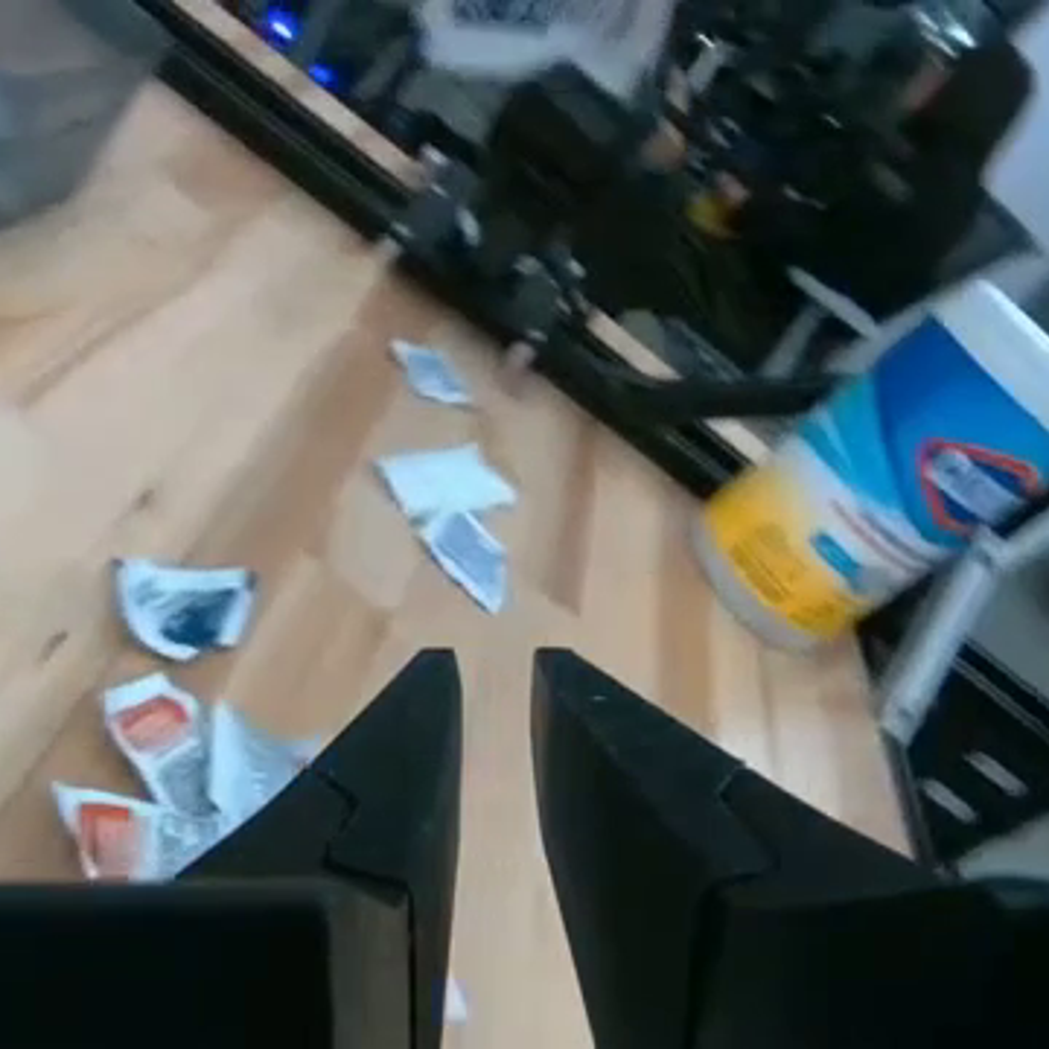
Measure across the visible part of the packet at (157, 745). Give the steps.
True size ≈ 2.5 cm
Edge pixels: (120, 748), (204, 742)
Apparent size = √((204 − 120)² + (748 − 742)²) = 84 px
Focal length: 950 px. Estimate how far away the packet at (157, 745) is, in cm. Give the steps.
Distance = focal length × true size / apparent size = 950 × 2.5 / 84 = 28.3 cm
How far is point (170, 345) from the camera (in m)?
0.409
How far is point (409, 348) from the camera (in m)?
0.532
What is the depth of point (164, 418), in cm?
37.5
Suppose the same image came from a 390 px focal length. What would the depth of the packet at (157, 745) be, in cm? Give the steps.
Distance = focal length × true size / apparent size = 390 × 2.5 / 84 = 11.6 cm
